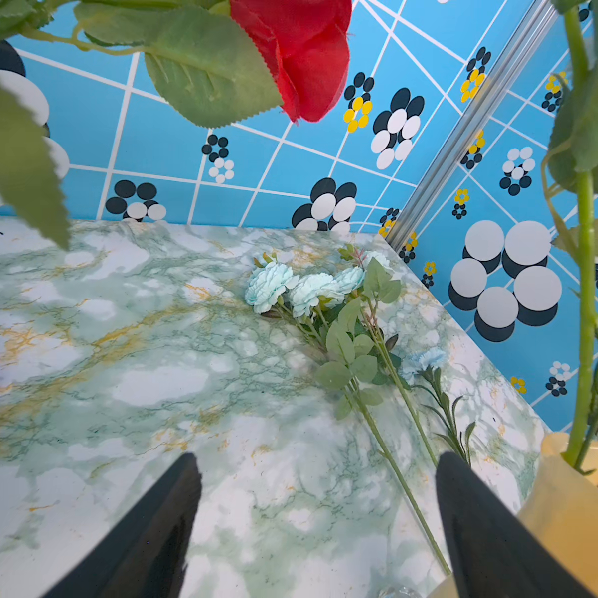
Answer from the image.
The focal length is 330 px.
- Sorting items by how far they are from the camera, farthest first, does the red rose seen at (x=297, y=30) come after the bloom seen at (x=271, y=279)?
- Yes.
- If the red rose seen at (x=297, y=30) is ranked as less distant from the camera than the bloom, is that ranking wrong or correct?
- Correct.
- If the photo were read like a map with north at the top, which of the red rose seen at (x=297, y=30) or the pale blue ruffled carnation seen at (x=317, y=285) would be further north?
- The red rose.
